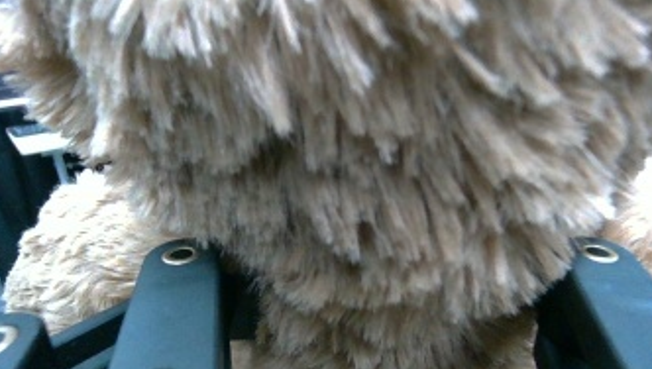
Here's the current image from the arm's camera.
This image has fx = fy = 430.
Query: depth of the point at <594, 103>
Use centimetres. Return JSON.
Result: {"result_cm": 5.2}
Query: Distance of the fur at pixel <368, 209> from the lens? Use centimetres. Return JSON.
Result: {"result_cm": 5.8}
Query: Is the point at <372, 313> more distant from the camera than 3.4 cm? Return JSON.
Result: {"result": true}
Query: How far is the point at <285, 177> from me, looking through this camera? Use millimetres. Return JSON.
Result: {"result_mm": 59}
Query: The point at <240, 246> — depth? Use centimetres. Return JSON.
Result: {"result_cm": 6.7}
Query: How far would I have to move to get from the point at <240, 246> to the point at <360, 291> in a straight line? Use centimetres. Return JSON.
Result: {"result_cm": 2.0}
